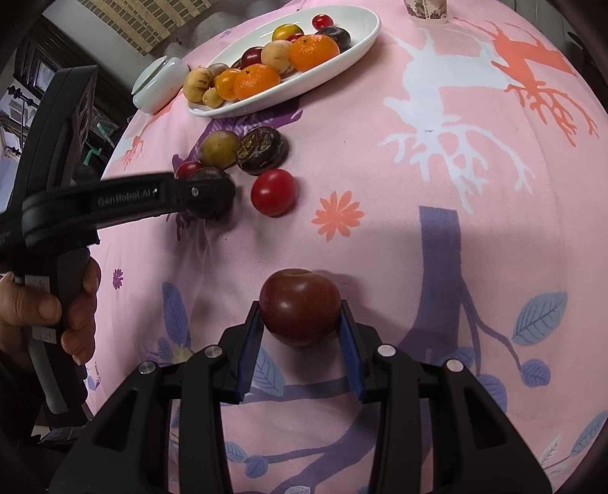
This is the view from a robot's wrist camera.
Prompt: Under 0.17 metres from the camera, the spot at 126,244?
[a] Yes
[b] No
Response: b

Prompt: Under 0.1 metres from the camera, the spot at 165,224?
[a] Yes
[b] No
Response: b

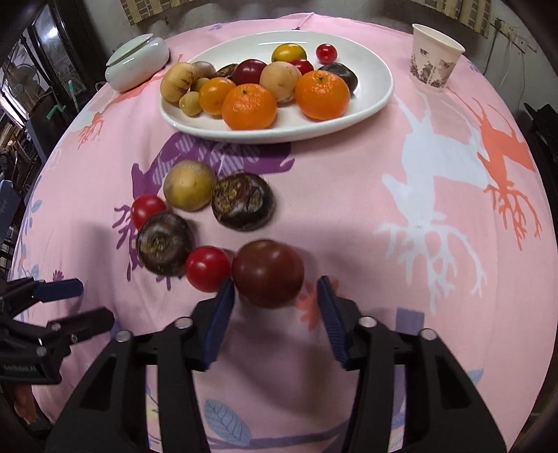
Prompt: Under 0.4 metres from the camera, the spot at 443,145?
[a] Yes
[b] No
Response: a

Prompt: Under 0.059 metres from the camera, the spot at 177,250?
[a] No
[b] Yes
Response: a

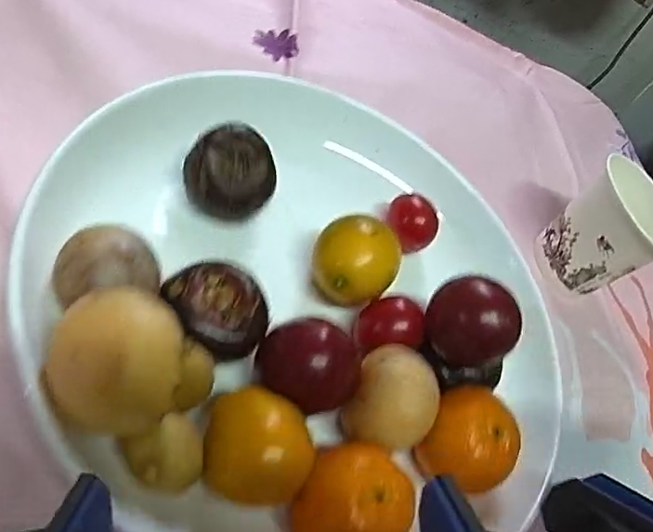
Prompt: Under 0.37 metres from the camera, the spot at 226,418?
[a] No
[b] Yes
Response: b

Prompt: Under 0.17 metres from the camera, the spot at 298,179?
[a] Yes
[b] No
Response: b

